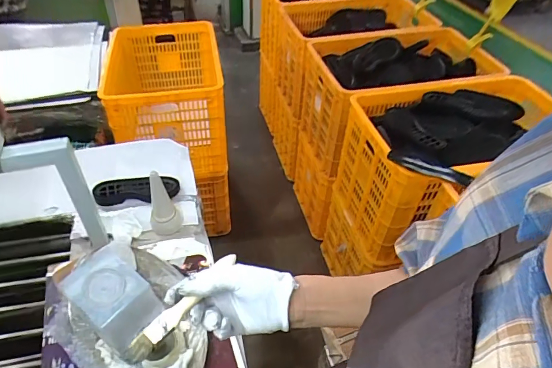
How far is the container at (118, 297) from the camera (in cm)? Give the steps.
Edge pixels: (84, 257), (145, 328)
True size ≈ 14.9 cm
Apparent size = √((145 − 84)² + (328 − 257)²) = 94 px
Focal length ≈ 380 px
Depth = focal length × true size ÷ apparent size = 380 × 14.9 ÷ 94 = 60.2 cm
